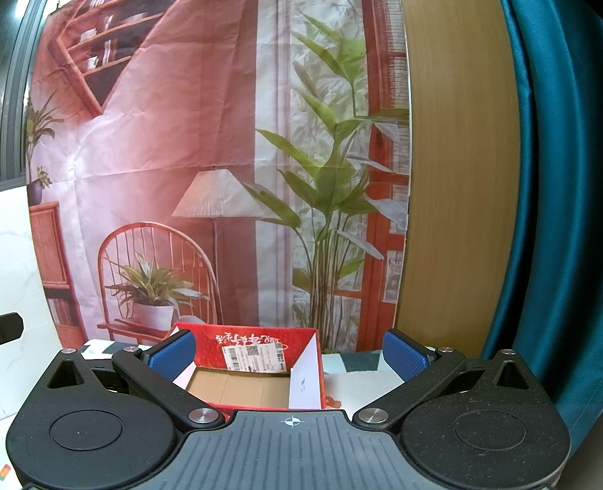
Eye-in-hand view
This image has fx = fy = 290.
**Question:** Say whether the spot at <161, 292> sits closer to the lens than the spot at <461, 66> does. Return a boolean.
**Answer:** False

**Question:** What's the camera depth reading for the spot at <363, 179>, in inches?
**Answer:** About 28.0 inches.

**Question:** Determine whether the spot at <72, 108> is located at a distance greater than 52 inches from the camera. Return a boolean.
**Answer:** False

